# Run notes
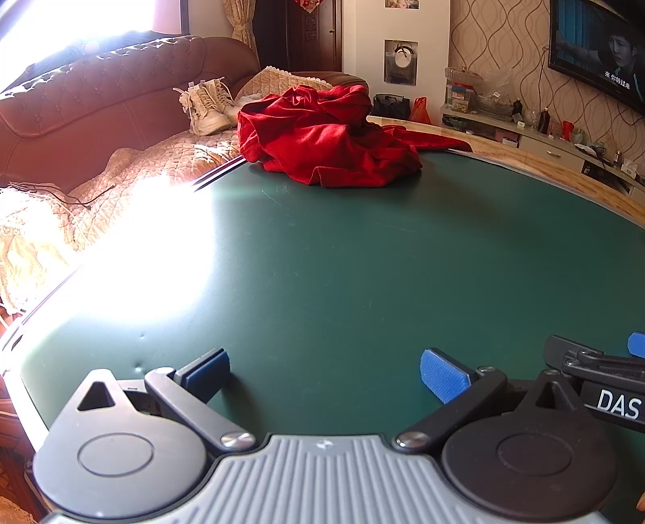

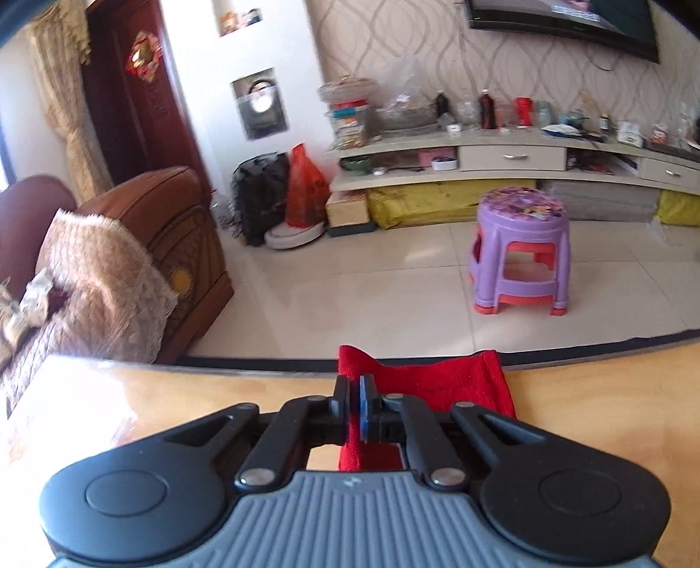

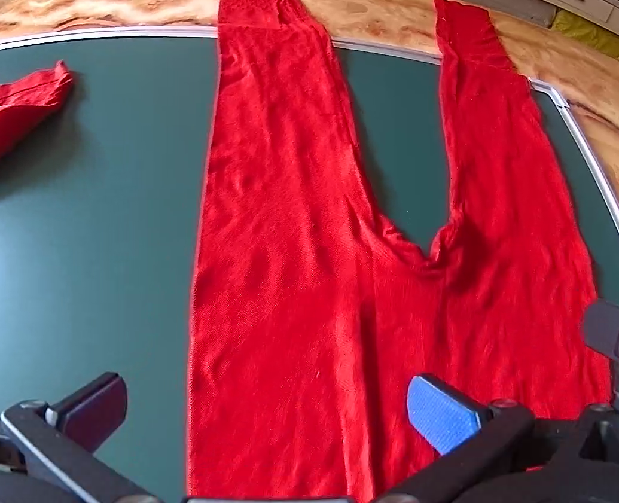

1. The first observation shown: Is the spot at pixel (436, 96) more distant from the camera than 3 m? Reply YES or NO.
NO
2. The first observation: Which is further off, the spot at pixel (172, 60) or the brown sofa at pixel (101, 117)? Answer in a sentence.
Out of the spot at pixel (172, 60) and the brown sofa at pixel (101, 117), the one further from the camera is the spot at pixel (172, 60).
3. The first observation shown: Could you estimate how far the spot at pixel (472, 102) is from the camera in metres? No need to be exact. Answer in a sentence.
From the look of it, the spot at pixel (472, 102) is 1.6 m from the camera.
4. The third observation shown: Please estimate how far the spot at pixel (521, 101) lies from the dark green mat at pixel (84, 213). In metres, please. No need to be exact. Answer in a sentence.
As the crow flies, the spot at pixel (521, 101) to the dark green mat at pixel (84, 213) is 0.5 m.
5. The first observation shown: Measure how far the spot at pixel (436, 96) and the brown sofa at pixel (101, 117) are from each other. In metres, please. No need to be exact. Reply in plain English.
Straight-line distance, the spot at pixel (436, 96) to the brown sofa at pixel (101, 117): 2.0 m.
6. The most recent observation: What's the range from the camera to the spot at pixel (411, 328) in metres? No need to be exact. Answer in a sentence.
Looking through the camera, the spot at pixel (411, 328) is about 0.3 m away.
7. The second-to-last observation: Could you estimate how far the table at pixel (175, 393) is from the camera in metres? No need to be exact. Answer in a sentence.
The table at pixel (175, 393) sits 0.2 m from the camera.
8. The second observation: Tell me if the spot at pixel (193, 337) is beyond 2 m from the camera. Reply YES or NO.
NO
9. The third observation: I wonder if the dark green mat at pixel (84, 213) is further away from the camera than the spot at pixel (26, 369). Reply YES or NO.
YES
